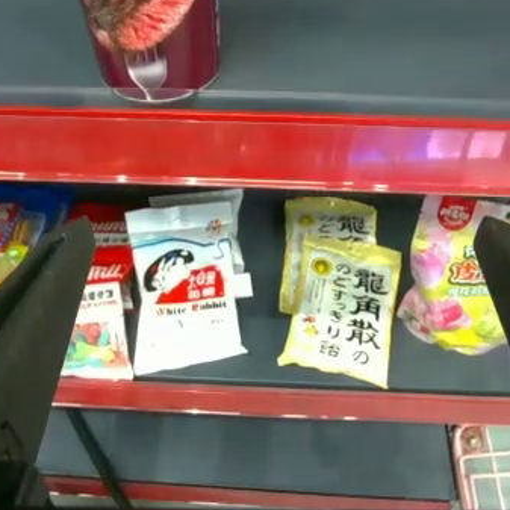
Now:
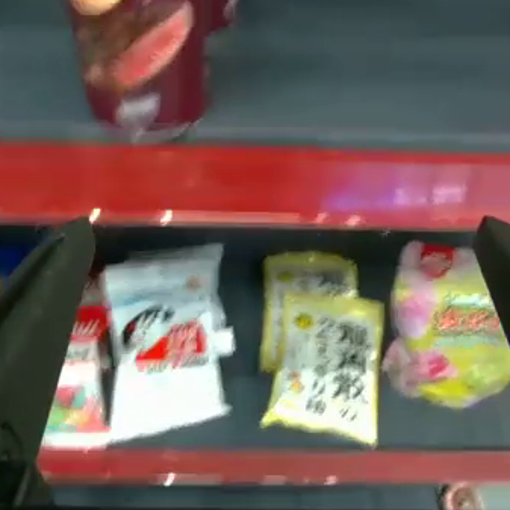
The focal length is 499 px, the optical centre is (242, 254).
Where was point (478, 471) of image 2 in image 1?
[488, 415]
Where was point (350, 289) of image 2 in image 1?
[369, 237]
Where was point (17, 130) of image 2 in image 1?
[31, 94]
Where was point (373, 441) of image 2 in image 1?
[383, 384]
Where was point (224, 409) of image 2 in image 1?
[241, 350]
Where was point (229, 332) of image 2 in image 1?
[246, 276]
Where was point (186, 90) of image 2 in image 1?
[196, 54]
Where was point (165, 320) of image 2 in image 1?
[185, 264]
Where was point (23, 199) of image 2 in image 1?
[39, 162]
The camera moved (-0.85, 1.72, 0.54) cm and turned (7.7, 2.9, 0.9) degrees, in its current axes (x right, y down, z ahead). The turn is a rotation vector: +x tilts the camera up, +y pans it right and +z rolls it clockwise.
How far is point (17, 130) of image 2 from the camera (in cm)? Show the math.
In image 1: (31, 94)
Lens distortion: small
With the camera's turn undone = (31, 94) rotated by (-7.7, -2.9, -0.9) degrees = (6, 166)
Parallax in y = 166 − 130 = 36 px
Pixels from centre = 166 − 254 = -88 px
Depth = (focal length × move down − pixels from centre × move ahead) ÷ parallax = (499 × 1.72 − (-88) × 0.54) ÷ 36 = (858.28 − (-47.52)) ÷ 36 = 905.8 ÷ 36 = 25.2 cm
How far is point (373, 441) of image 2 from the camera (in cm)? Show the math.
In image 1: (383, 384)
Lens distortion: small
With the camera's turn undone = (383, 384) rotated by (-7.7, -2.9, -0.9) degrees = (364, 454)
Parallax in y = 454 − 441 = 13 px
Pixels from centre = 454 − 254 = 200 px
Depth = (focal length × move down − pixels from centre × move ahead) ÷ parallax = (499 × 1.72 − 200 × 0.54) ÷ 13 = (858.28 − 108) ÷ 13 = 750.28 ÷ 13 = 57.7 cm
